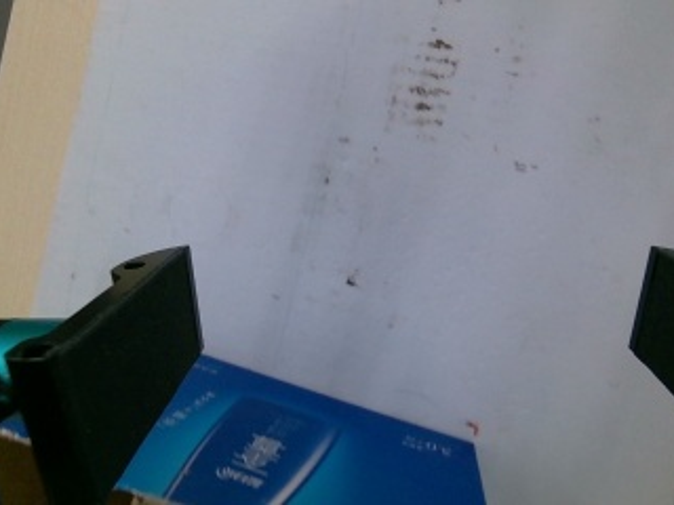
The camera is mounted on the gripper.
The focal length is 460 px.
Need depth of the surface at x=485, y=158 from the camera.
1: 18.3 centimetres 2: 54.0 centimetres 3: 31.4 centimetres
3
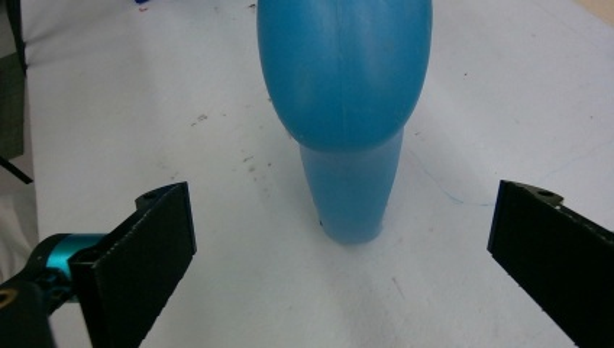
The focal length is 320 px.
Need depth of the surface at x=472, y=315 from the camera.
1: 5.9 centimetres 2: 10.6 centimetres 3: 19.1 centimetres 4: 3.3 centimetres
3
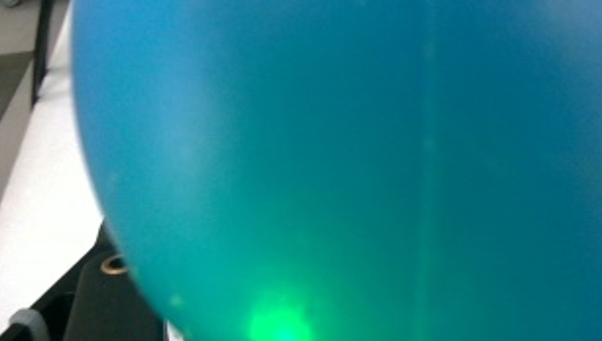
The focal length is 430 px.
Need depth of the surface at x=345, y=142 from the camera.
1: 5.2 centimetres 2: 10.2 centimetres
1
